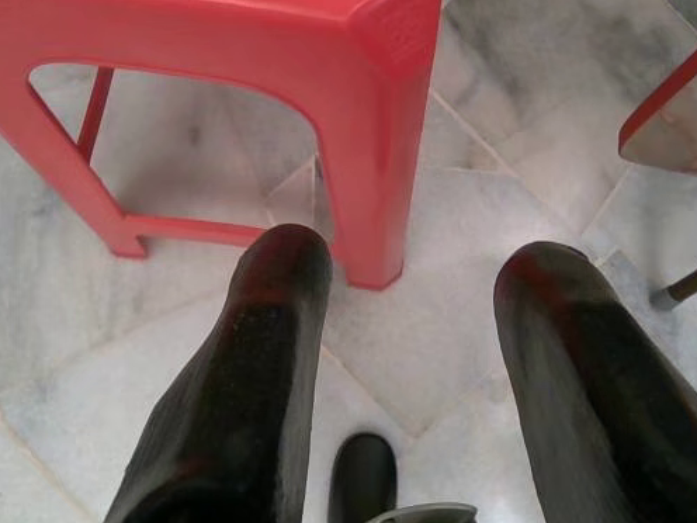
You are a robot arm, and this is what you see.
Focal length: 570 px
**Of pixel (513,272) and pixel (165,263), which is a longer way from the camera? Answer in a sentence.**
Measured from the camera, the farther of pixel (513,272) and pixel (165,263) is pixel (165,263).

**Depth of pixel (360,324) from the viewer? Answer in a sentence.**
Looking through the camera, pixel (360,324) is about 66.3 cm away.

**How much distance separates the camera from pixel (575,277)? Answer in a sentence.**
The distance from the camera to pixel (575,277) is 8.4 cm.

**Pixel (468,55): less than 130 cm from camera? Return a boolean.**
True

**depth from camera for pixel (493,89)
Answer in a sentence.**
The z-distance from the camera to pixel (493,89) is 72.8 cm.

